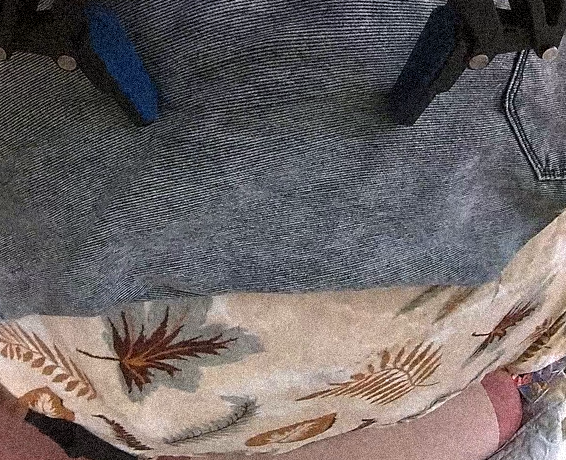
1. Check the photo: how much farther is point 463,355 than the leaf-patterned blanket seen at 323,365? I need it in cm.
Approximately 5.7 cm.
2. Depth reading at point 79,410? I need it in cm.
Approximately 27.6 cm.
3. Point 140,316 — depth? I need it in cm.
Approximately 16.9 cm.
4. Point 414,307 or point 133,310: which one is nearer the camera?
Point 133,310.
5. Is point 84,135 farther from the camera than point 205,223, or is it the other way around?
Point 205,223.
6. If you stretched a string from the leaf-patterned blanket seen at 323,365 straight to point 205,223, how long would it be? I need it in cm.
Approximately 16.8 cm.
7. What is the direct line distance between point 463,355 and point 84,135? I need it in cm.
Approximately 41.0 cm.
